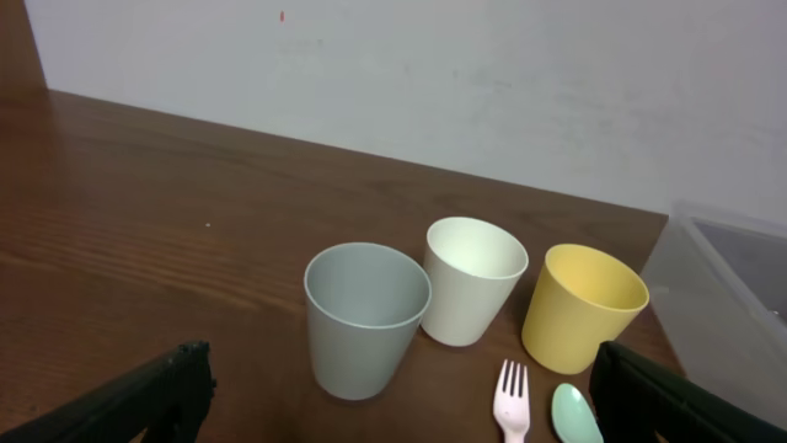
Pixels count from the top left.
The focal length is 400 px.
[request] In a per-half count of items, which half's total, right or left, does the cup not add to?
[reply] left
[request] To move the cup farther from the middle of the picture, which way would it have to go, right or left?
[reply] right
